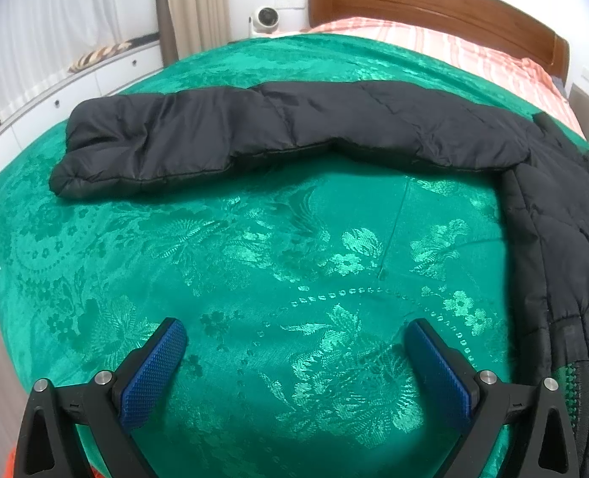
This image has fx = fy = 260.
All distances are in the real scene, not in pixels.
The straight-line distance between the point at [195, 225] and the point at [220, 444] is 0.106 m.
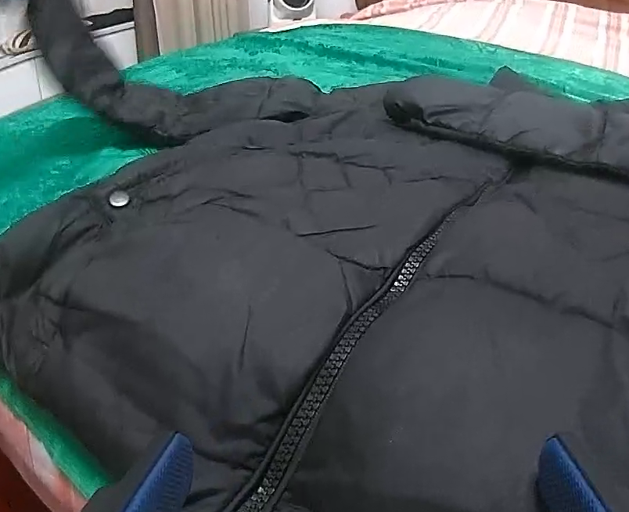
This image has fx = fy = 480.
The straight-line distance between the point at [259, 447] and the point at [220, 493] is 0.021 m.
